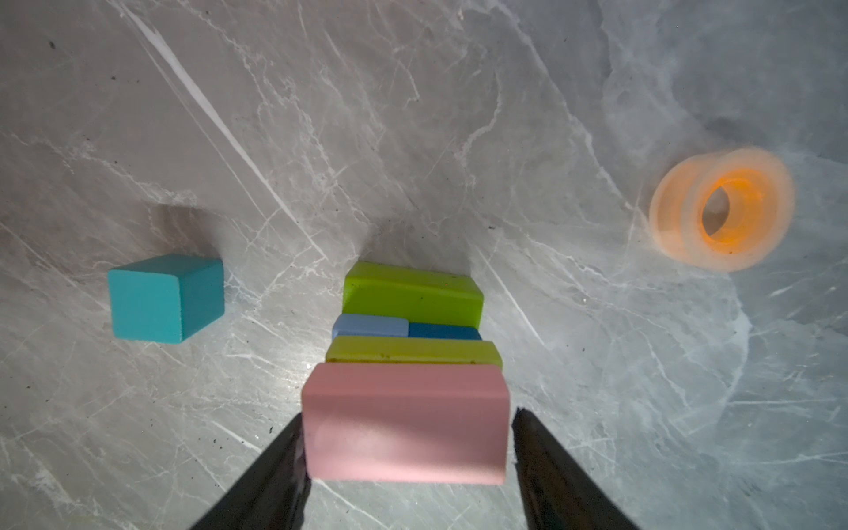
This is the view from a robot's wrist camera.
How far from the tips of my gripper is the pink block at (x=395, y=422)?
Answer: 0.011 metres.
